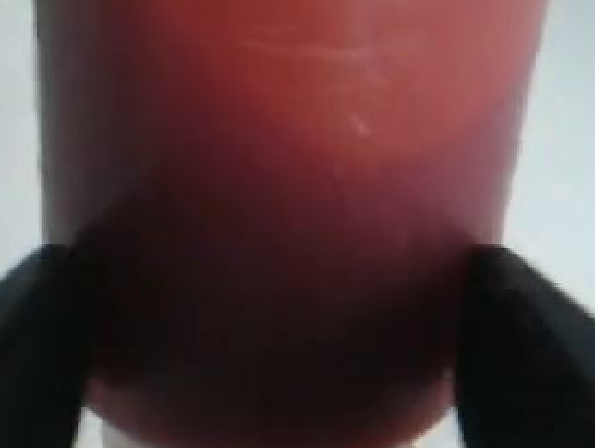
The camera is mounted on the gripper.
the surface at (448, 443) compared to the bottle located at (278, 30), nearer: the bottle located at (278, 30)
